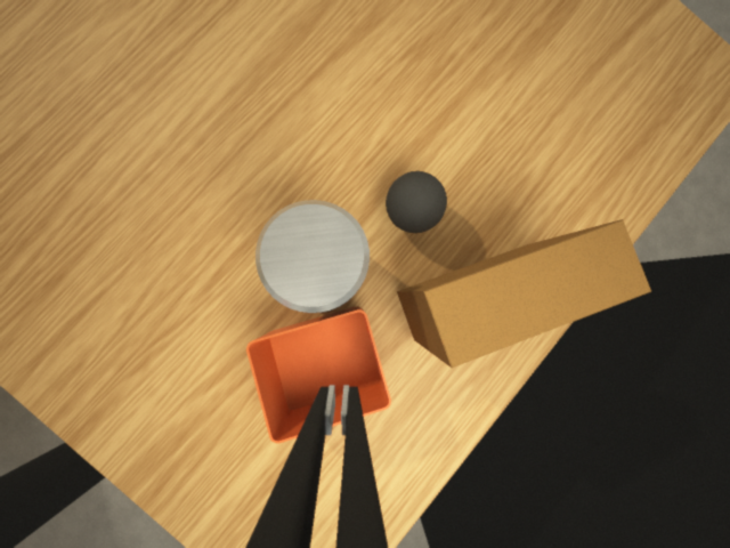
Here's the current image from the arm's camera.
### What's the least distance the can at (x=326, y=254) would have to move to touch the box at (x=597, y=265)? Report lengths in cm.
3.8

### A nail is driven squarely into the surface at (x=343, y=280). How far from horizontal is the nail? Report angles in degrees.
90

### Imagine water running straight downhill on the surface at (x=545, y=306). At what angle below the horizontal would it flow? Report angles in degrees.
0

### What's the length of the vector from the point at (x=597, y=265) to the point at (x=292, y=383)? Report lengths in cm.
26.7

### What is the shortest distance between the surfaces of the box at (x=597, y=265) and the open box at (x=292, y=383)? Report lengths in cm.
3.8

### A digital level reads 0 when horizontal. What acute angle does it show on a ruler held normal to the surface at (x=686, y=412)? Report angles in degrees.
0

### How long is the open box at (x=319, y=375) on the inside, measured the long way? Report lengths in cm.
9.4

